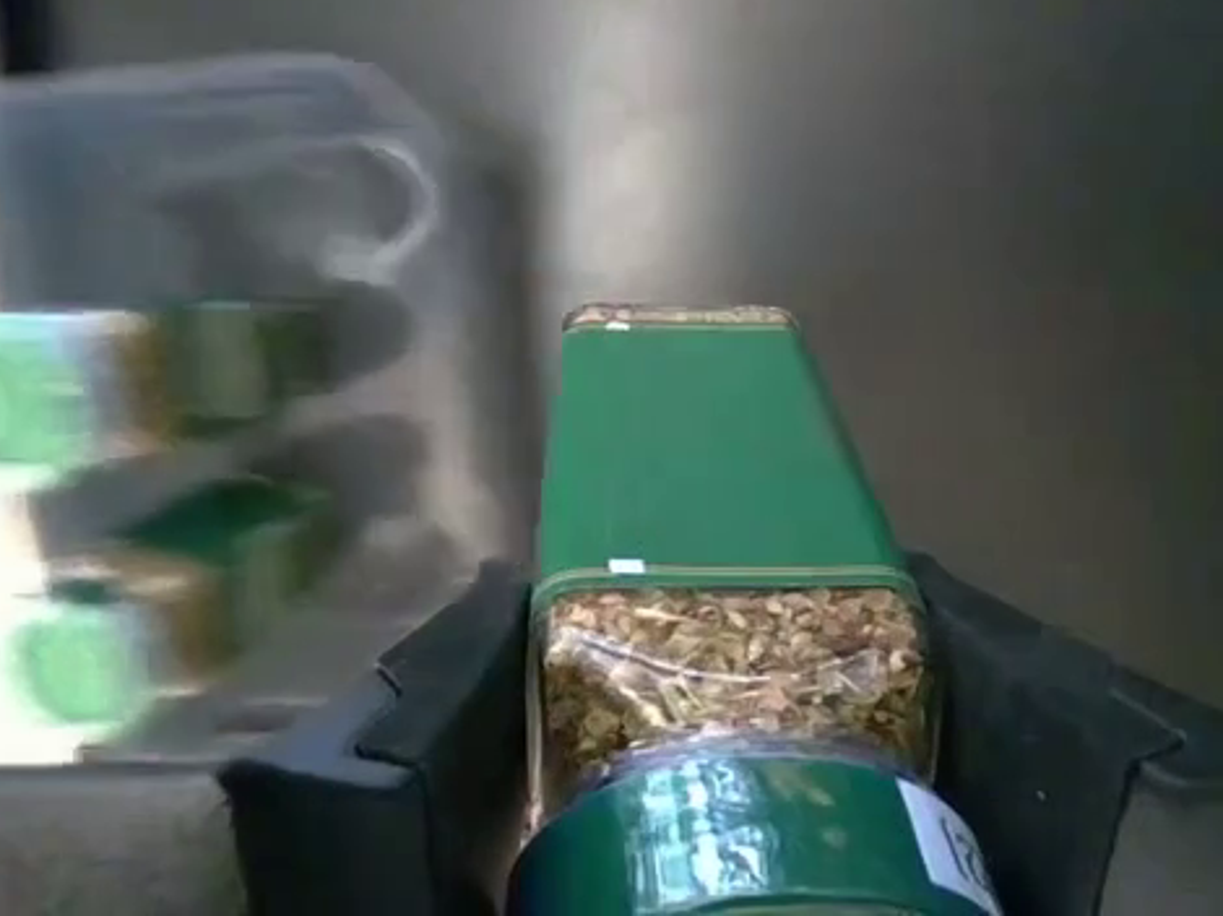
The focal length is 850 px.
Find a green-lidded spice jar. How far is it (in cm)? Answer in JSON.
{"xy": [724, 599], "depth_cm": 8.2}
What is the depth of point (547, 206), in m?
0.279
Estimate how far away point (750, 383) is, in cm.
11.9
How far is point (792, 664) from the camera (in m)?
0.078
